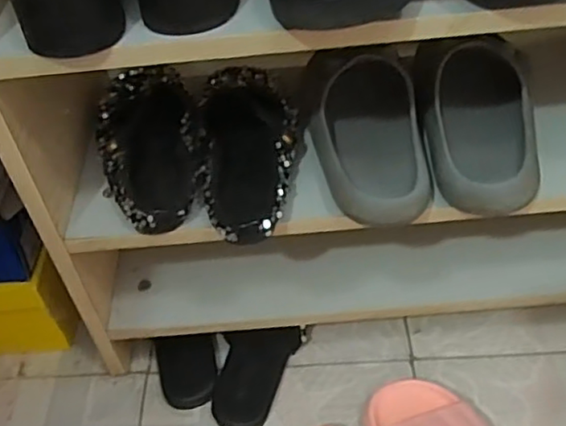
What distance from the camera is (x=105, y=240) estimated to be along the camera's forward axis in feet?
1.796

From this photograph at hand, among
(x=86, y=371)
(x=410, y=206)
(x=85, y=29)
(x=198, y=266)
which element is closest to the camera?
(x=85, y=29)

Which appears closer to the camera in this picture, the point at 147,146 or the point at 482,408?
the point at 147,146

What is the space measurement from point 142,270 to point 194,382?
139mm

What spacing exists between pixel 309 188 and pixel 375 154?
0.217 feet

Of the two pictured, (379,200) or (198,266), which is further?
(198,266)

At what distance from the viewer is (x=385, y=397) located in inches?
25.53

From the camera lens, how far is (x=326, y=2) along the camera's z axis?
1.250ft

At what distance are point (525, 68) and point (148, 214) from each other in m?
0.385

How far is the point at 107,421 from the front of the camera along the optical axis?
68.0 cm

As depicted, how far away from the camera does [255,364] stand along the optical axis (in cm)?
66.8

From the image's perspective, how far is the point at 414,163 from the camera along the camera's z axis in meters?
0.543

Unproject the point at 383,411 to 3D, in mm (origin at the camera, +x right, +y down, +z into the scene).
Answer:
(103, 203, 634)

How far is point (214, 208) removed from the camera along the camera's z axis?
523 millimetres

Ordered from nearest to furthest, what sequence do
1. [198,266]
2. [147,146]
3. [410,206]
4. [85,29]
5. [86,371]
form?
[85,29]
[410,206]
[147,146]
[198,266]
[86,371]

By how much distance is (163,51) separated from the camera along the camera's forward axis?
42.9 cm

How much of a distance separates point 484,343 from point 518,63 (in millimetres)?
318

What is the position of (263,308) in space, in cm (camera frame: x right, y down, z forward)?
(-2.2, 10.5, 68.3)

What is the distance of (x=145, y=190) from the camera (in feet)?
1.774

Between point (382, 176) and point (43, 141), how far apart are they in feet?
0.964

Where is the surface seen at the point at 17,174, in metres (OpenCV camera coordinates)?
(-0.208, -0.030, 0.483)

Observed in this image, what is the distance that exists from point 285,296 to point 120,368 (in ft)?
0.662

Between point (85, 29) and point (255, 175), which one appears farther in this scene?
point (255, 175)
